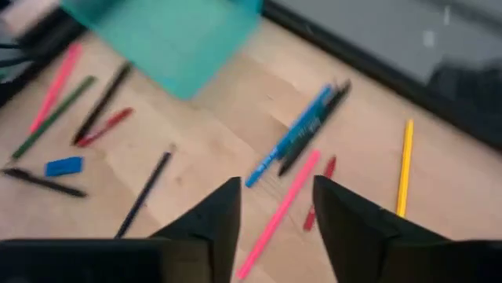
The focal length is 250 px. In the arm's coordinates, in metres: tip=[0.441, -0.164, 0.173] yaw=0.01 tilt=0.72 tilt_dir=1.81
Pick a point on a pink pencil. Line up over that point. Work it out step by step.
Pink pencil: at (283, 207)
Where the gripper would land: (294, 214)
Offset right in the image ≈ -0.012 m
Offset up in the image ≈ 0.006 m
Image right, in the arm's axes = (cos(yaw), sin(yaw)) = (cos(0.01), sin(0.01)) = (1.000, 0.010)
Image up, in the arm's axes = (-sin(yaw), cos(yaw)) = (-0.010, 1.000)
Move = offset right × image right + offset up × image up = -0.012 × (1.000, 0.010) + 0.006 × (-0.010, 1.000) = (-0.012, 0.006) m
New position = tip + move = (0.441, -0.164) + (-0.012, 0.006) = (0.429, -0.158) m
Length of the move = √((-0.012)² + 0.006²) = 0.013 m
Lined up before the move (within 0.02 m)? 0.013 < 0.02, so yes
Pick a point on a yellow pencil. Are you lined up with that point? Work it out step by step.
Yellow pencil: at (404, 165)
Where the gripper would land: (294, 214)
Offset right in the image ≈ 0.120 m
Offset up in the image ≈ 0.049 m
Image right, in the arm's axes = (cos(yaw), sin(yaw)) = (cos(0.01), sin(0.01)) = (1.000, 0.010)
Image up, in the arm's axes = (-sin(yaw), cos(yaw)) = (-0.010, 1.000)
Move = offset right × image right + offset up × image up = 0.120 × (1.000, 0.010) + 0.049 × (-0.010, 1.000) = (0.120, 0.050) m
New position = tip + move = (0.441, -0.164) + (0.120, 0.050) = (0.561, -0.114) m
Length of the move = √(0.120² + 0.050²) = 0.130 m
Lined up (within 0.02 m)? 0.130 ≥ 0.02, so no
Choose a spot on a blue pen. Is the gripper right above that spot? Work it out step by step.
Blue pen: at (292, 135)
Where the gripper would land: (294, 214)
Offset right in the image ≈ 0.002 m
Offset up in the image ≈ 0.089 m
Image right, in the arm's axes = (cos(yaw), sin(yaw)) = (cos(0.01), sin(0.01)) = (1.000, 0.010)
Image up, in the arm's axes = (-sin(yaw), cos(yaw)) = (-0.010, 1.000)
Move = offset right × image right + offset up × image up = 0.002 × (1.000, 0.010) + 0.089 × (-0.010, 1.000) = (0.001, 0.089) m
New position = tip + move = (0.441, -0.164) + (0.001, 0.089) = (0.442, -0.075) m
Length of the move = √(0.001² + 0.089²) = 0.089 m
Lined up (within 0.02 m)? 0.089 ≥ 0.02, so no
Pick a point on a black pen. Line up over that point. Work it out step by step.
Black pen: at (318, 126)
Where the gripper would land: (294, 214)
Offset right in the image ≈ 0.033 m
Offset up in the image ≈ 0.101 m
Image right, in the arm's axes = (cos(yaw), sin(yaw)) = (cos(0.01), sin(0.01)) = (1.000, 0.010)
Image up, in the arm's axes = (-sin(yaw), cos(yaw)) = (-0.010, 1.000)
Move = offset right × image right + offset up × image up = 0.033 × (1.000, 0.010) + 0.101 × (-0.010, 1.000) = (0.032, 0.101) m
New position = tip + move = (0.441, -0.164) + (0.032, 0.101) = (0.473, -0.063) m
Length of the move = √(0.032² + 0.101²) = 0.106 m
Lined up before the move (within 0.02 m)? 0.106 ≥ 0.02, so no
